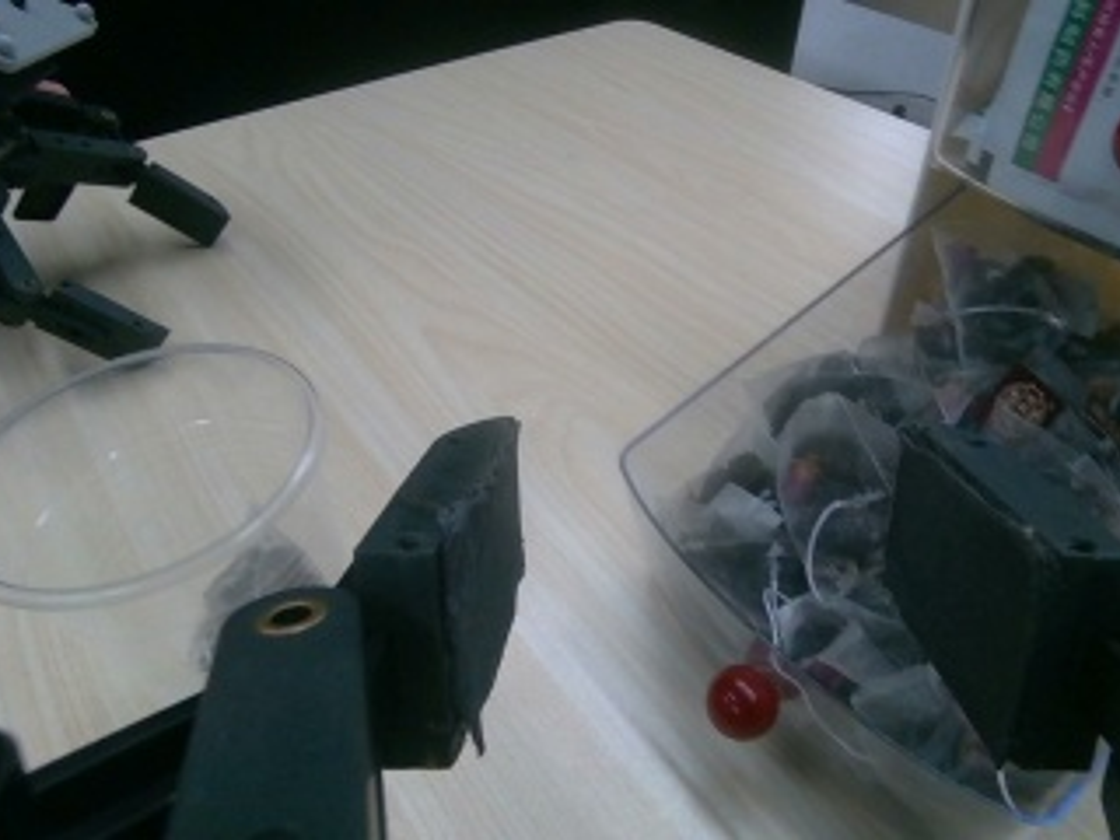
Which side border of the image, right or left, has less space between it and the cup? Left.
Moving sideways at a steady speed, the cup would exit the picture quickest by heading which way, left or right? Left.
